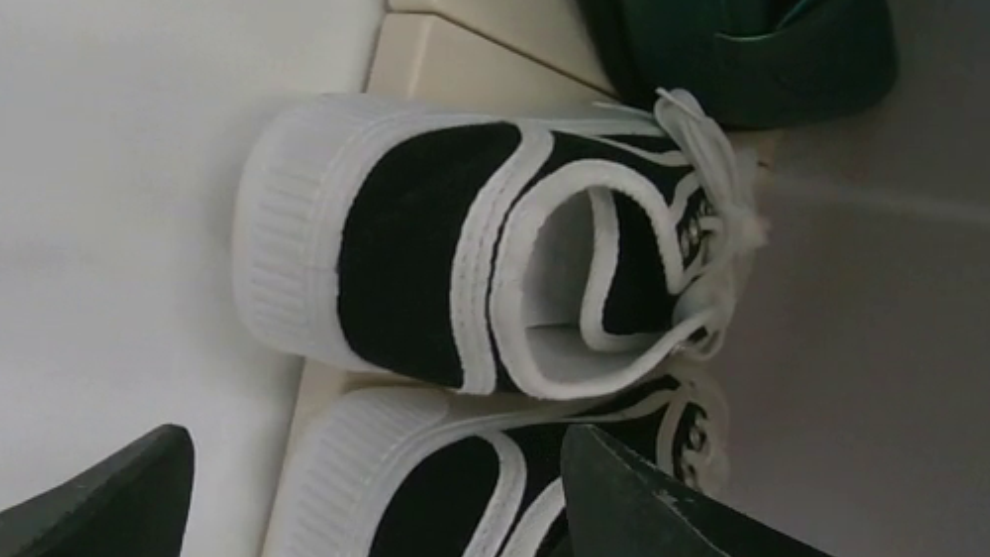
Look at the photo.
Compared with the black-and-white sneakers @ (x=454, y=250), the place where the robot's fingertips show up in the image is lower.
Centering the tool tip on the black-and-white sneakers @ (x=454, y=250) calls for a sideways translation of 17 millimetres to the right.
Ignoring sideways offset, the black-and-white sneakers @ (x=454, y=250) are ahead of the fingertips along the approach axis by 43 millimetres.
